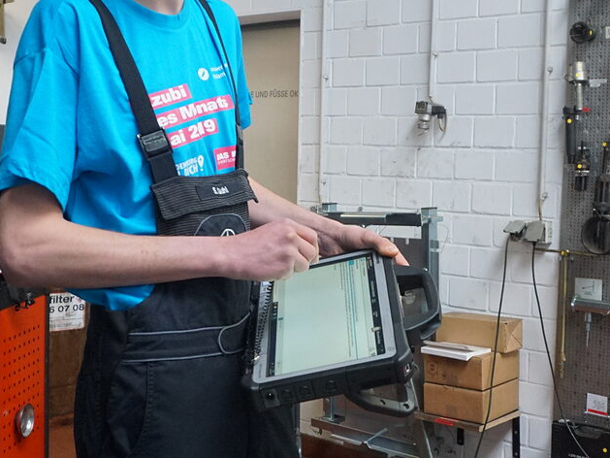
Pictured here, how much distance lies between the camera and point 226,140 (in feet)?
4.29

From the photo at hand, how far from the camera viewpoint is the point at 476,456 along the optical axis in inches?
146

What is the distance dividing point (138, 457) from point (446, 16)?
2.91 meters

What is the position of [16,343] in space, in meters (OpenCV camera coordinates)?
(-0.81, 0.32, 2.52)

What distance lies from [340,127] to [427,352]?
1.25 m

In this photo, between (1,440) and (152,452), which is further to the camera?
(1,440)

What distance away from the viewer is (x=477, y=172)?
3.63m

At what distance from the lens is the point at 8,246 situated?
1.12 m

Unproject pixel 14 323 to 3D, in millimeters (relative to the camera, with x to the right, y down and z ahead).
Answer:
(-810, 260, 2493)

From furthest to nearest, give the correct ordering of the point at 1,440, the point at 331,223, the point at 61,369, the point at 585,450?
the point at 61,369, the point at 585,450, the point at 1,440, the point at 331,223

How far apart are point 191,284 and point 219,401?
16 cm

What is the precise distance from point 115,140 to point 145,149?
45 mm

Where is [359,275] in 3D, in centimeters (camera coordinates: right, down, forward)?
(8, 6, 125)

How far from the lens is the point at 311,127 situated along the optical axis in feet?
14.0

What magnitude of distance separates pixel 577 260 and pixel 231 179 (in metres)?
2.40

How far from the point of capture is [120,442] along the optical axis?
1166 millimetres

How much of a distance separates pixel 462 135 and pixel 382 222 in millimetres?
631

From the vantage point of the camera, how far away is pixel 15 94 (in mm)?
1146

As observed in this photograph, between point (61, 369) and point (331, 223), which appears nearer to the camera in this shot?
point (331, 223)

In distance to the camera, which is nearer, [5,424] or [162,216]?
[162,216]

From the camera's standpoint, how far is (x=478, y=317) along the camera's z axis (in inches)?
138

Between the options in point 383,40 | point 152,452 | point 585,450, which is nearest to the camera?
point 152,452

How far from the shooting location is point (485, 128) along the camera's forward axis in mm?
3589
